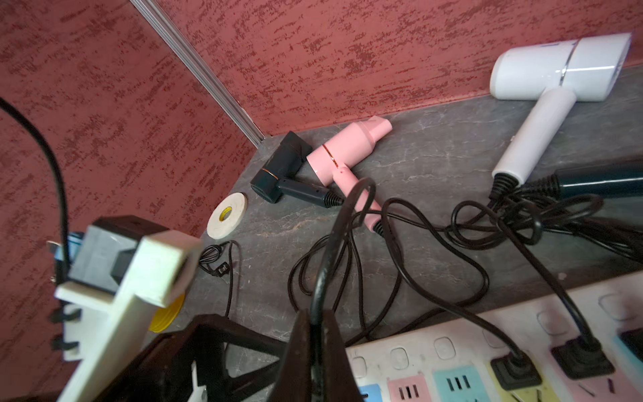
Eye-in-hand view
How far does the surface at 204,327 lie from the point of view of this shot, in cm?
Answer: 17.4cm or so.
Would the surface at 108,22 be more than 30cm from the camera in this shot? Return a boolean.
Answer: True
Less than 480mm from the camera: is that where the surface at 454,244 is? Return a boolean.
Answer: True
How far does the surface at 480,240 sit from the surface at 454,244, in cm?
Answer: That's roughly 2.7cm.
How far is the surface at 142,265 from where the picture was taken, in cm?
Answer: It's 10.8cm away.
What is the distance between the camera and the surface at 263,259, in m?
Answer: Looks like 0.426m.
